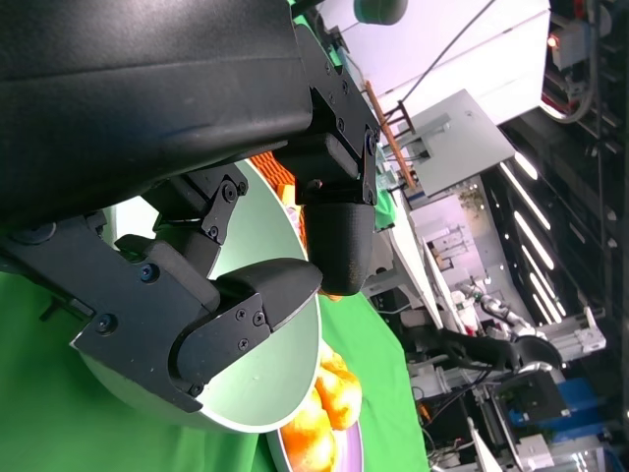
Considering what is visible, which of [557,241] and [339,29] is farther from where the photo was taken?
[557,241]

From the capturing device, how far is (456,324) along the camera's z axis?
8.659 ft

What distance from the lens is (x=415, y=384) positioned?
295.7cm

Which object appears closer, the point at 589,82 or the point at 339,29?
the point at 339,29

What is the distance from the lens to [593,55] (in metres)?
4.141

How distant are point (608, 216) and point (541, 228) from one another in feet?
3.076

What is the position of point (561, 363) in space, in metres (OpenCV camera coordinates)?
(1.226, 0.645, 1.946)

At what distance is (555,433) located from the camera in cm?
554.9

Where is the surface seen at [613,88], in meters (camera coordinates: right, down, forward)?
(3.137, -1.585, 4.086)

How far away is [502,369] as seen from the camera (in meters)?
2.063

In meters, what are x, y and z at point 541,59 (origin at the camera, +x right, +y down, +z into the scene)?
(1.271, -1.026, 2.206)

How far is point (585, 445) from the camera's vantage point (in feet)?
17.749

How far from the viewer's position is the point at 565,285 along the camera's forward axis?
18.331ft

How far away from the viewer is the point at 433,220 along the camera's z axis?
19.263 feet

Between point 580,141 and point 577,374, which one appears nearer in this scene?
point 580,141

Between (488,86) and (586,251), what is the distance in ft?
14.405

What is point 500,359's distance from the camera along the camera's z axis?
2050 millimetres

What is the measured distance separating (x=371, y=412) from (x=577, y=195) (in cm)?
583.6

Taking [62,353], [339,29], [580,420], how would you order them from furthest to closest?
[580,420] → [339,29] → [62,353]

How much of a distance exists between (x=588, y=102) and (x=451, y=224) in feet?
7.416

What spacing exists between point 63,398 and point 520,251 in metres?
6.319

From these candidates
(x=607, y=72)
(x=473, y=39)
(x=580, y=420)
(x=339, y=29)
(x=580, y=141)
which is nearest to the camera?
(x=339, y=29)

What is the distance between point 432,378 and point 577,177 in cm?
388.2
